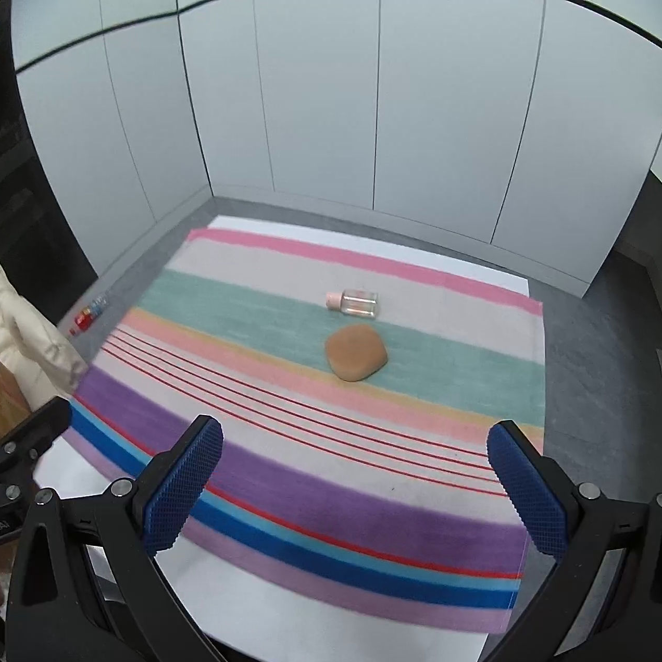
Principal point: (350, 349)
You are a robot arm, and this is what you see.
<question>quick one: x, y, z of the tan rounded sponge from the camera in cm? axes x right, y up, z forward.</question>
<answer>(0.4, -2.4, 34.0)</answer>
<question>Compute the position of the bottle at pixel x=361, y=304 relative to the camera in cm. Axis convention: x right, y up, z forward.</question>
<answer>(1.1, 2.8, 37.5)</answer>
